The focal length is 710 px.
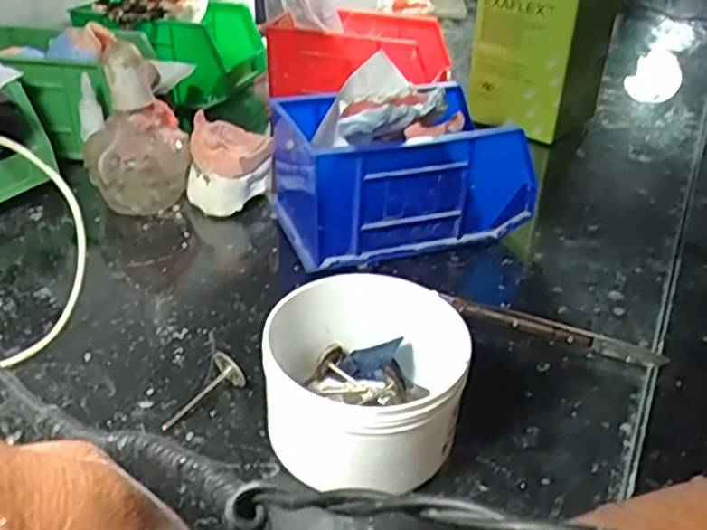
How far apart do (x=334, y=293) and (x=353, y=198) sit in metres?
0.117

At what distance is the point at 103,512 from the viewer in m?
0.125

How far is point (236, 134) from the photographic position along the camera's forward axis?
1.816 ft

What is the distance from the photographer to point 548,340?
0.416 m

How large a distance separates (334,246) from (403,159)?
75 mm

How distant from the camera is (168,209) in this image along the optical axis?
0.547 m

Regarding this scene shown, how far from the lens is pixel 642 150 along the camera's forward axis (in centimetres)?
68.3

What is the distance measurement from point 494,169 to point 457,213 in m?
0.039

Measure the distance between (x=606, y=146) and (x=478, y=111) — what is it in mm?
135

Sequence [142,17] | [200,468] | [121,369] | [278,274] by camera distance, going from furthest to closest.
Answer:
[142,17] > [278,274] > [121,369] > [200,468]

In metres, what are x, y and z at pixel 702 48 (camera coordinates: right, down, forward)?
(0.599, -0.371, 1.214)

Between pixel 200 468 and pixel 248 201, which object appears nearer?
pixel 200 468

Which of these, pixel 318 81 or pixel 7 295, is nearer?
pixel 7 295

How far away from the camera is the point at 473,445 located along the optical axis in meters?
0.345

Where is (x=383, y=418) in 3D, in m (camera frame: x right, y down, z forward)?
(0.012, 0.062, 0.286)

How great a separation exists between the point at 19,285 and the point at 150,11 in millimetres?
341

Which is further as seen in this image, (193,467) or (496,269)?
(496,269)

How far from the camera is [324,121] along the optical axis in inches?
19.57

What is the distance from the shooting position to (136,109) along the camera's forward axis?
509mm

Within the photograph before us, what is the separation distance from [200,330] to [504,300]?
0.635ft

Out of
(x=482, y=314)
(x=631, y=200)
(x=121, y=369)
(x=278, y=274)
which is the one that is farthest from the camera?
(x=631, y=200)

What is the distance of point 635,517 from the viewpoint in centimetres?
23.2

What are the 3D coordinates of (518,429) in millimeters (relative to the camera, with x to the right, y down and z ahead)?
(84, 83, 359)
